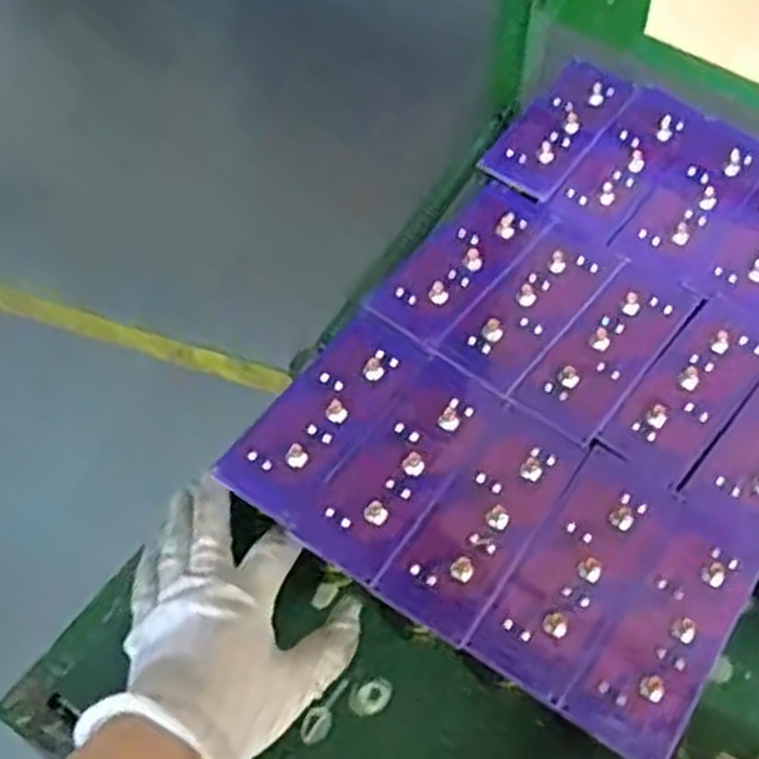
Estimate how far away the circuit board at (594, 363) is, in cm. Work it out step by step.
Edge pixels: (662, 278), (546, 420)
Real size ≈ 11.0 cm
Apparent size = √((662 − 546)² + (420 − 278)²) = 183 px
Focal length ≈ 940 px
Distance from the camera = focal length × real size ÷ apparent size = 940 × 11.0 ÷ 183 = 56.5 cm
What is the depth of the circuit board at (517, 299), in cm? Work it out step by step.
Edge pixels: (584, 239), (466, 371)
Real size ≈ 10.9 cm
Apparent size = √((584 − 466)² + (371 − 239)²) = 177 px
Distance from the camera = focal length × real size ÷ apparent size = 940 × 10.9 ÷ 177 = 57.9 cm
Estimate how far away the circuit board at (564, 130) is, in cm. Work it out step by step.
Edge pixels: (604, 71), (509, 186)
Real size ≈ 10.4 cm
Apparent size = √((604 − 509)² + (186 − 71)²) = 149 px
Distance from the camera = focal length × real size ÷ apparent size = 940 × 10.4 ÷ 149 = 65.6 cm
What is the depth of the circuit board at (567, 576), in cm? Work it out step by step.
Edge pixels: (642, 475), (507, 679)
Real size ≈ 12.6 cm
Apparent size = √((642 − 507)² + (679 − 475)²) = 245 px
Distance from the camera = focal length × real size ÷ apparent size = 940 × 12.6 ÷ 245 = 48.3 cm
